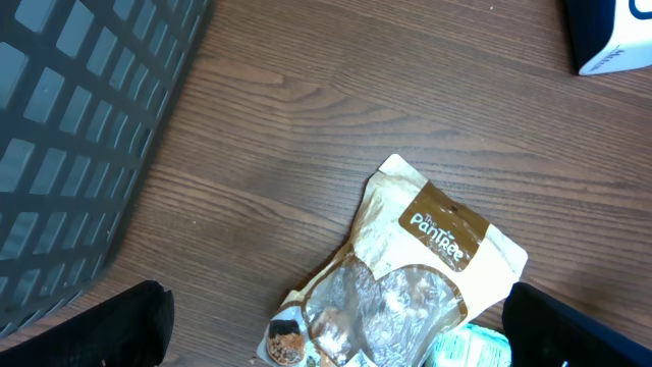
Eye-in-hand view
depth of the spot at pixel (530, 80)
Somewhere near 34.5 centimeters.
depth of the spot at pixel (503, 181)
Somewhere near 33.2 centimeters.
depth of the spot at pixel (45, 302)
Somewhere near 21.5 centimeters.
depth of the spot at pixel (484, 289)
Somewhere near 28.7 centimeters.
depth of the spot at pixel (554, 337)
Somewhere near 7.3 centimeters.
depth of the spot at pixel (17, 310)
Somewhere near 19.1 centimeters.
